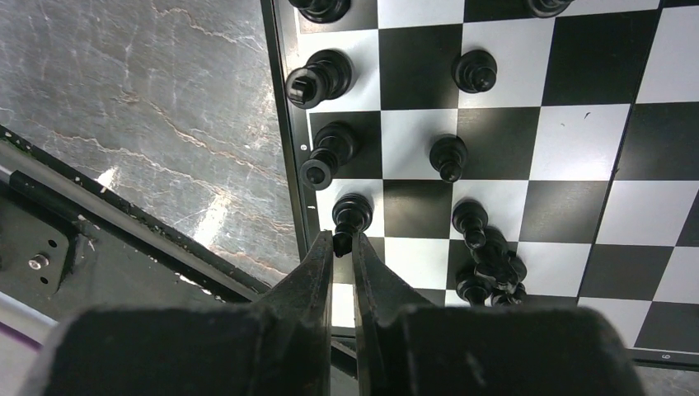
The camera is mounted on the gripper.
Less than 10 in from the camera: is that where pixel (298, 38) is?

yep

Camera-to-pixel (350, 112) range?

6.0 in

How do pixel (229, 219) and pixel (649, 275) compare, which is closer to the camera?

pixel (649, 275)

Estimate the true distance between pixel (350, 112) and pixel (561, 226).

4.3 in

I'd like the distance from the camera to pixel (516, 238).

6.5 in

